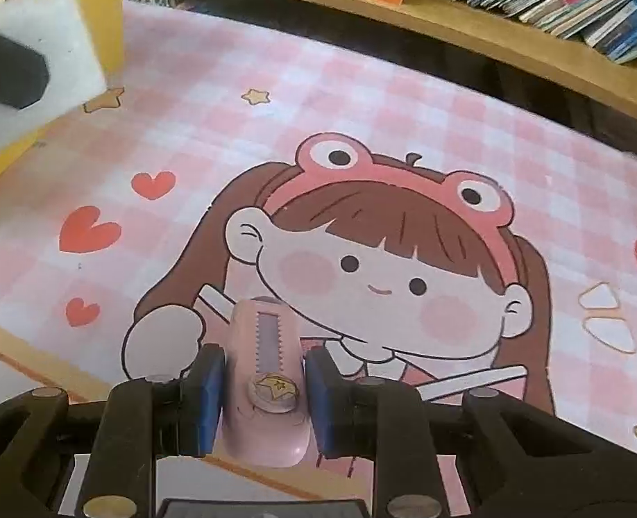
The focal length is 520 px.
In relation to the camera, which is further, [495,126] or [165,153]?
[495,126]

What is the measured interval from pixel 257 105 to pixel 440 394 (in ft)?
0.740

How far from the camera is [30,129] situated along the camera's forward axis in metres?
0.145

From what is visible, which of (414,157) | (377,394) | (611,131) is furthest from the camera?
(611,131)

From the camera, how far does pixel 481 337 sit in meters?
0.251

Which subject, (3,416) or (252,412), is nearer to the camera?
(3,416)

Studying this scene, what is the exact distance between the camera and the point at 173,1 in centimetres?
49.1

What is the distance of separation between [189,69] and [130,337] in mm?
230

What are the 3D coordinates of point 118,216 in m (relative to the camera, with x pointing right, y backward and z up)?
(-0.107, -0.263, 0.023)

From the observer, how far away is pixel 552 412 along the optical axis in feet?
0.751

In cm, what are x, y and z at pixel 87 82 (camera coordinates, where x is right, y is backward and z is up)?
(-7.5, -15.1, 5.8)

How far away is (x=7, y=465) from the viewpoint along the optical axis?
5.8 centimetres

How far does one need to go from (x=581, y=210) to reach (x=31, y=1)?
0.341 meters

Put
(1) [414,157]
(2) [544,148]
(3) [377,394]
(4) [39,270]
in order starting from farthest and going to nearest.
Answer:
(2) [544,148], (1) [414,157], (4) [39,270], (3) [377,394]

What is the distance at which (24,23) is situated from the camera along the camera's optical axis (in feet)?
0.417

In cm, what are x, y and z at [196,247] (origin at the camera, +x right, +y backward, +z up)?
(-6.2, -25.9, 0.6)

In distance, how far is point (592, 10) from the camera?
0.397m

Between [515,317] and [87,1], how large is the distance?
12.70 inches

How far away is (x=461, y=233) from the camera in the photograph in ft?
0.966

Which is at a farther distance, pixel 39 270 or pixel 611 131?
pixel 611 131

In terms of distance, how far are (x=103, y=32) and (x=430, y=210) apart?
0.252m

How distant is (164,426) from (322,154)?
0.826 feet

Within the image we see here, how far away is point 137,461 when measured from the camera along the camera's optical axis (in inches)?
2.60
